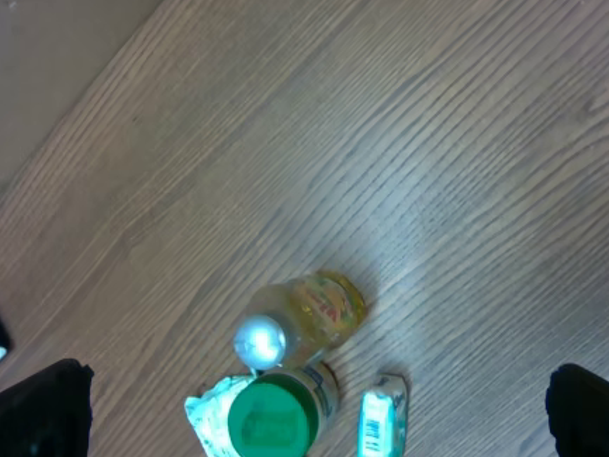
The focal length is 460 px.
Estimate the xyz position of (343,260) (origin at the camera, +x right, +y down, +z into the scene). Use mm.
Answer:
(36, 29, 409)

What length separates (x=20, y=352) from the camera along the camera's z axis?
0.532m

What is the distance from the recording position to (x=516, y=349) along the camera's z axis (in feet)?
1.184

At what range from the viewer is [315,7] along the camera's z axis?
42.0 cm

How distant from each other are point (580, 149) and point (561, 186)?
3.2 centimetres

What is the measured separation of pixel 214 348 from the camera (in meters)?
0.451

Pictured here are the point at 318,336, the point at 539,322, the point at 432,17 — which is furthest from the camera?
the point at 432,17

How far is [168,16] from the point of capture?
1.549 ft

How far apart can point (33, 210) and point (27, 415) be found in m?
0.521

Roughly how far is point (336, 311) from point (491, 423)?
0.162 m

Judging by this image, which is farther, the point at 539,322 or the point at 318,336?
the point at 539,322

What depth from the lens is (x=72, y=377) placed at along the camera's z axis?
91mm

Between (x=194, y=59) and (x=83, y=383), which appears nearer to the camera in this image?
(x=83, y=383)

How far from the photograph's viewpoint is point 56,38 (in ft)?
1.433

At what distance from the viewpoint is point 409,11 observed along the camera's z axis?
0.392 m

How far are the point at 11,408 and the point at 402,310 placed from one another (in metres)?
0.346

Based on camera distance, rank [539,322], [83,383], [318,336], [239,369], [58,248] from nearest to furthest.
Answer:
[83,383] → [318,336] → [539,322] → [239,369] → [58,248]

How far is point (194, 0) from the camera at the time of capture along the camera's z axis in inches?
18.19

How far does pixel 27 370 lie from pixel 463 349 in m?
0.471

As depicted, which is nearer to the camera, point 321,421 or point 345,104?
point 321,421

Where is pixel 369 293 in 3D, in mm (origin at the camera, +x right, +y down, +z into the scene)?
(58, 57, 401)

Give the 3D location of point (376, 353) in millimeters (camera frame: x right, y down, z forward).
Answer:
(63, 110, 399)

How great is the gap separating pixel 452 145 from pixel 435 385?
204 mm
